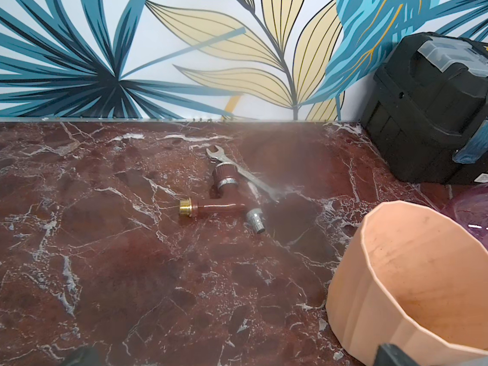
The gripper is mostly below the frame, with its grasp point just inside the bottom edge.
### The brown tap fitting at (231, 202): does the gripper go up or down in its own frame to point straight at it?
Shift down.

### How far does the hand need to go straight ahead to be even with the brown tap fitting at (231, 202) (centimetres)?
Approximately 28.5 centimetres.

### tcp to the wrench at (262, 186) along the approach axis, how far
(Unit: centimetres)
34.5 centimetres along the approach axis.

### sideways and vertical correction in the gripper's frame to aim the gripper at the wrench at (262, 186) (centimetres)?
Shift 4.4 centimetres to the right and 10.7 centimetres down.

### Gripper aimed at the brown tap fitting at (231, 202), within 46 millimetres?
No

